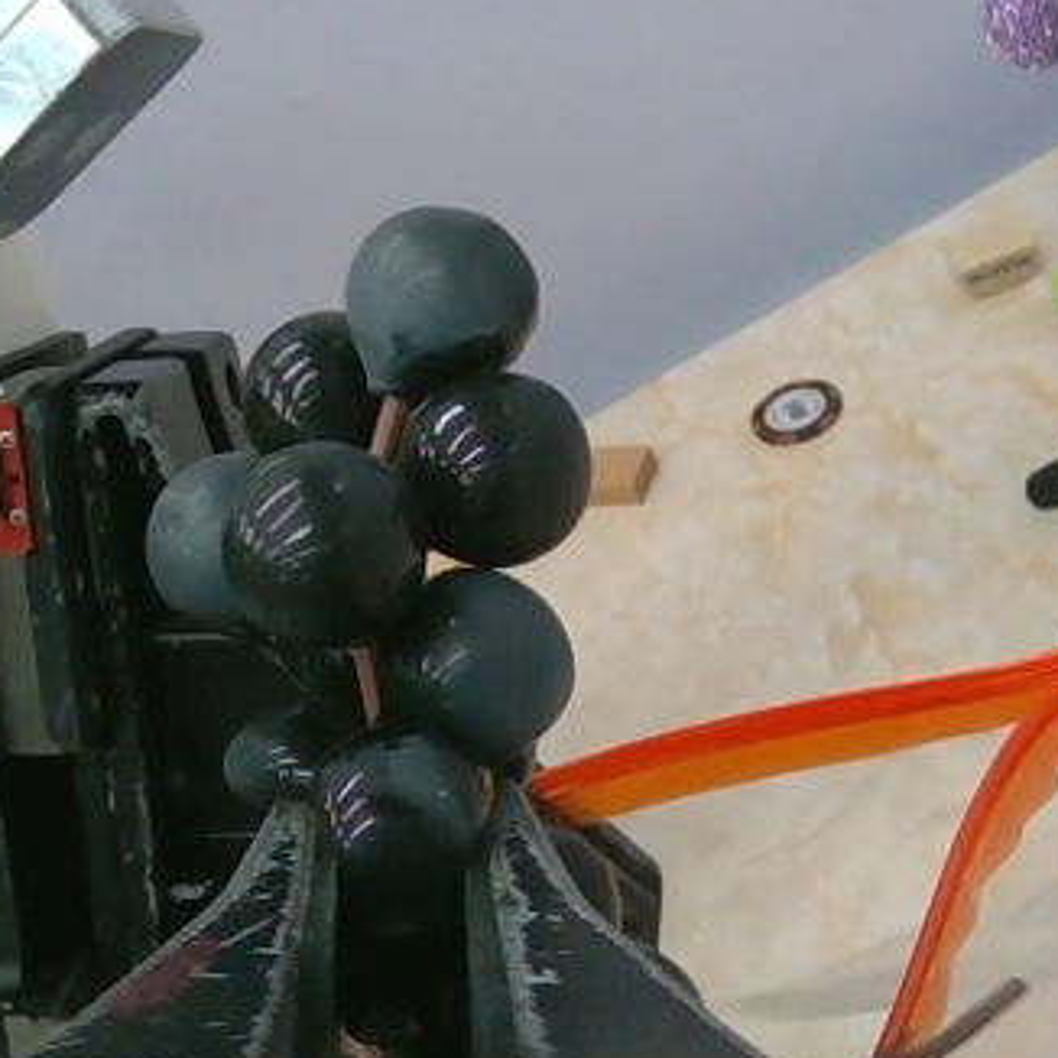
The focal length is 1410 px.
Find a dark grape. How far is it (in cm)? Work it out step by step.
Pixel: (394, 527)
Edge pixels: (322, 442), (322, 647)
Span in pixels = 647 - 442 = 205 px
Real span ≈ 2.0 cm
Distance from the camera = focal length * real span / span in pixels = 1410 * 2.0 / 205 = 13.8 cm
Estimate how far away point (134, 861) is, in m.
0.198
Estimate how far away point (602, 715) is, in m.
0.543
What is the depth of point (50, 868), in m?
0.198
